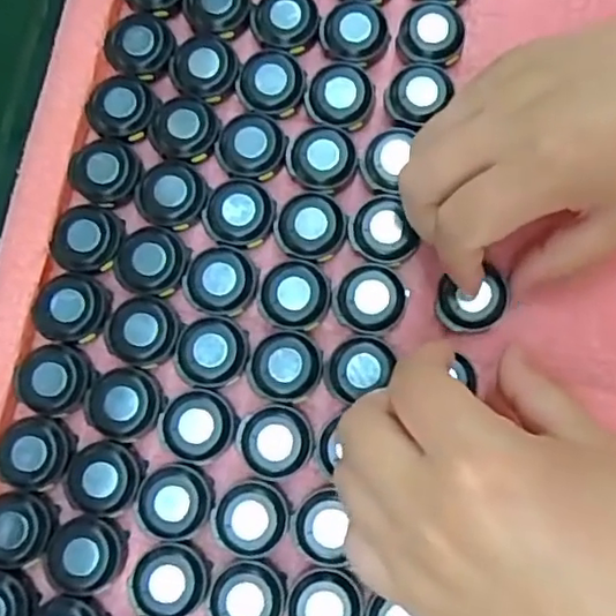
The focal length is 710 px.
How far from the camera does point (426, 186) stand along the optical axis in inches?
10.31

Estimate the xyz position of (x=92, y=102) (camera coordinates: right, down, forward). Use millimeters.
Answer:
(-97, -93, 322)

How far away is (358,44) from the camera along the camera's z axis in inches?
12.12

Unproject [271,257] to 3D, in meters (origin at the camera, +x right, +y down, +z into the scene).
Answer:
(-0.016, -0.022, 0.310)

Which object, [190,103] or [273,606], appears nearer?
[273,606]

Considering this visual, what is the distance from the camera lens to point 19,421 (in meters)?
0.301

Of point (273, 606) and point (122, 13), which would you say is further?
point (122, 13)

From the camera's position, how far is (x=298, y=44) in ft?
1.033

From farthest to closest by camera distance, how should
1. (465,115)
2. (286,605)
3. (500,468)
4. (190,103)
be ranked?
(190,103) → (286,605) → (465,115) → (500,468)

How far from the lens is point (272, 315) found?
0.296 m

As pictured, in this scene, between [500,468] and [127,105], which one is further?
[127,105]

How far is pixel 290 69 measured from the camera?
1.023 feet

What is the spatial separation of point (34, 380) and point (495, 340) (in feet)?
0.633

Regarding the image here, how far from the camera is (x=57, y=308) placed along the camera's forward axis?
0.304m

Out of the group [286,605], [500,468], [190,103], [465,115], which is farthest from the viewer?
[190,103]

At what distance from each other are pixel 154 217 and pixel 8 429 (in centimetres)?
10.5

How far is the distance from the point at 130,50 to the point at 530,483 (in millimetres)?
251

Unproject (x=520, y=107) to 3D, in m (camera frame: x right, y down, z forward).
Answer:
(0.075, -0.071, 0.244)

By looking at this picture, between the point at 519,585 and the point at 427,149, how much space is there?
0.152m

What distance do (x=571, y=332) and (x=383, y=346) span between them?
0.263ft

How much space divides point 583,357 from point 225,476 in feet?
0.516

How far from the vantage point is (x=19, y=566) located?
29.4cm

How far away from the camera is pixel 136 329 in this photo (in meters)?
0.300
